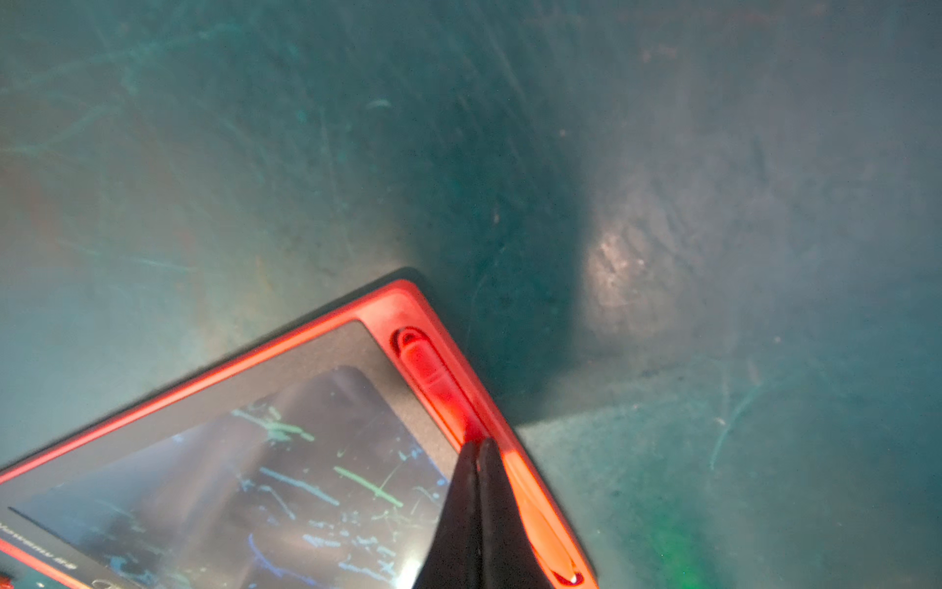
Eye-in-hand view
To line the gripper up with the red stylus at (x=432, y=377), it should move 0.4 inches left and 1.0 inches up.
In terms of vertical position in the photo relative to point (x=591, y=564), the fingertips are further up.
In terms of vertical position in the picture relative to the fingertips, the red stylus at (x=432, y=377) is further up.
